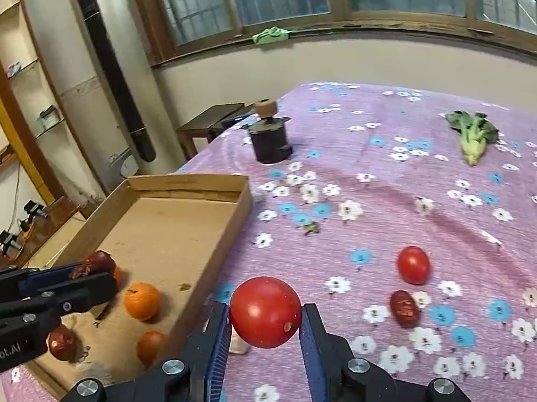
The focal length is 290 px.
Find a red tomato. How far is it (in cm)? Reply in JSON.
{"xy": [266, 312], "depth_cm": 10.8}
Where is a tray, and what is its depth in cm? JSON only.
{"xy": [237, 209], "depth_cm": 30.8}
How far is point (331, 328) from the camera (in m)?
0.219
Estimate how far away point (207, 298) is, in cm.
26.6
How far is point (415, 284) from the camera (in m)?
0.225
